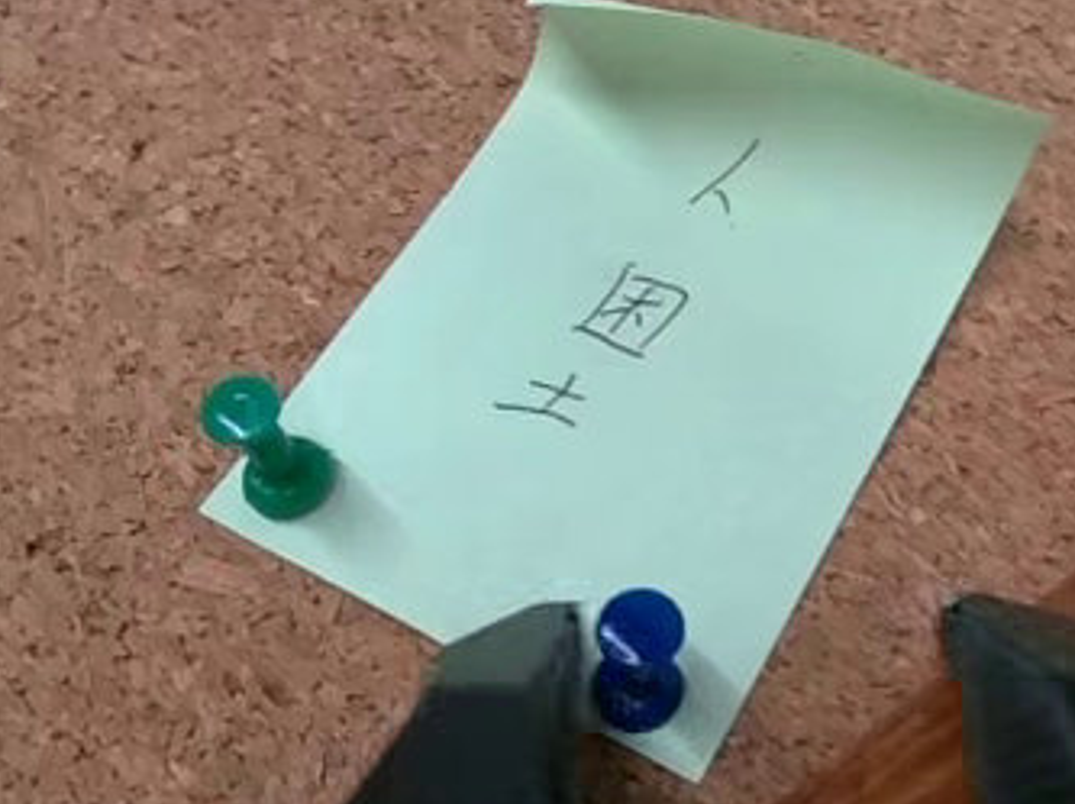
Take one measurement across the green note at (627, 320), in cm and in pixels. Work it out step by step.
True size ≈ 5.1 cm
Endpoints: (435, 216), (875, 454)
Size in pixels = sqrt((875 - 435)^2 + (454 - 216)^2) = 500 px
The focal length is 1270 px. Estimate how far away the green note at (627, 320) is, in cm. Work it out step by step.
Depth = focal length * true size / size in pixels = 1270 * 5.1 / 500 = 13.0 cm
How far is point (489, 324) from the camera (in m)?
0.124
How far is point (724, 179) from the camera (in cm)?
13.2
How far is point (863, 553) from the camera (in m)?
0.114
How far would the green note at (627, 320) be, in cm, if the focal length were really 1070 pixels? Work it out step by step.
Depth = focal length * true size / size in pixels = 1070 * 5.1 / 500 = 10.9 cm
